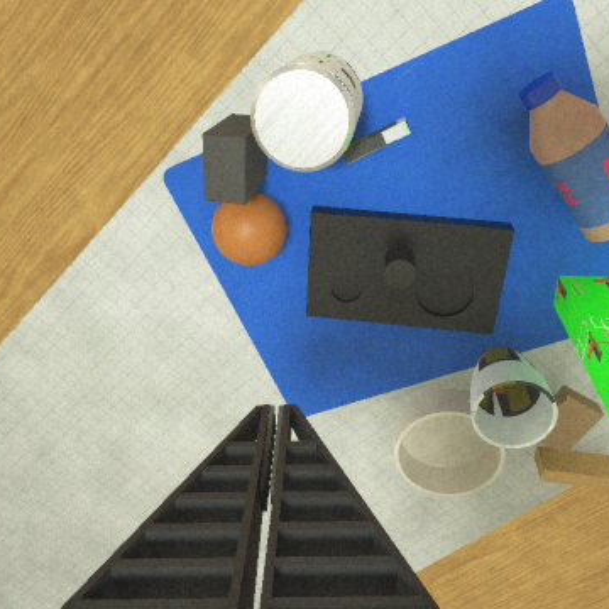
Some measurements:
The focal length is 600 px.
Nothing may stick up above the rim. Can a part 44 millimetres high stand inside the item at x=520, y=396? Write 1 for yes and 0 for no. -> 1
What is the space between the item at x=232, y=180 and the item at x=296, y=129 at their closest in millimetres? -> About 11 millimetres
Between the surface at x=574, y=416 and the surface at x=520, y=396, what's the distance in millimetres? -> About 63 millimetres
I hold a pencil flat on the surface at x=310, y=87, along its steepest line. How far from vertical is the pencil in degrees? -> About 90 deg
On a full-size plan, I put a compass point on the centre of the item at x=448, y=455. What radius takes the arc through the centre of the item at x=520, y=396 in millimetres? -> About 100 millimetres
